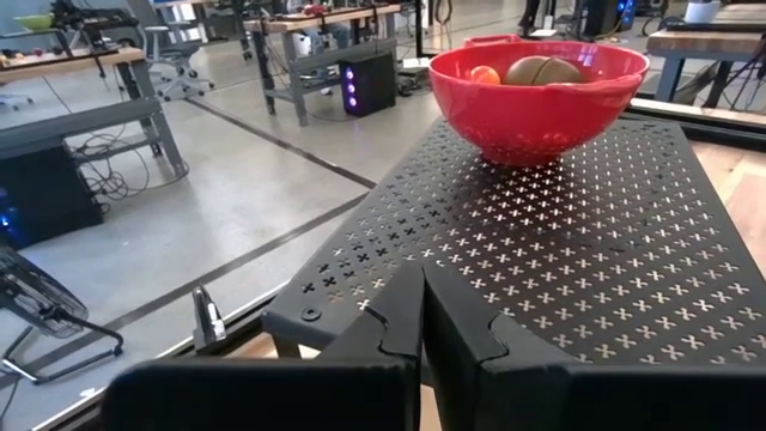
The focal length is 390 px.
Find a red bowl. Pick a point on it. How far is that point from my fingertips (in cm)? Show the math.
Where the fingertips would meet: pixel (421, 286), depth ≈ 11.0 cm
Red bowl: pixel (524, 123), depth ≈ 24.1 cm
Ahead = object depth - fingertip depth = 24.1 - 11.0 = 13.1 cm
Right of the fingertips ≈ 7.7 cm
Down from the fingertips ≈ -7.8 cm
Total distance = √(ahead² + right² + down²) = √(13.1² + 7.7² + (-7.8)²) = 17.1 cm
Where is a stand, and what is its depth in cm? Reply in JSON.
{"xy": [56, 315], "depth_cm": 121.2}
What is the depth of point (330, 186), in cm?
244.3
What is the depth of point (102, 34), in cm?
250.8
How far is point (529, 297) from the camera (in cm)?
18.1
